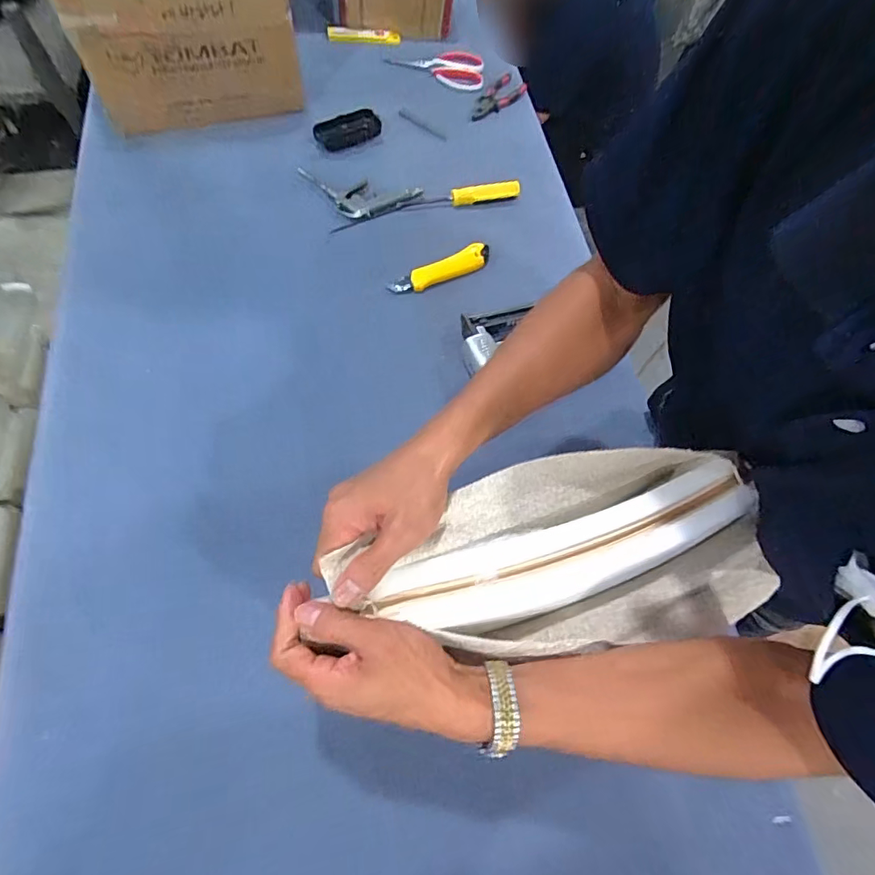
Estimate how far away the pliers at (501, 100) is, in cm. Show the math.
Opposite edges: (470, 119), (522, 78)
Actual size across the line of sight: about 11.9 cm
Size in the image = sqrt((522 - 470)^2 + (119 - 78)^2) = 66 px
Focal length: about 480 px
Distance from the camera = focal length * actual size / size in the image = 480 * 11.9 / 66 = 86.5 cm
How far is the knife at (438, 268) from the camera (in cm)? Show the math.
Opposite edges: (391, 292), (489, 248)
Actual size across the line of sight: about 15.4 cm
Size in the image = sqrt((489 - 391)^2 + (292 - 248)^2) = 107 px
Distance from the camera = focal length * actual size / size in the image = 480 * 15.4 / 107 = 69.1 cm
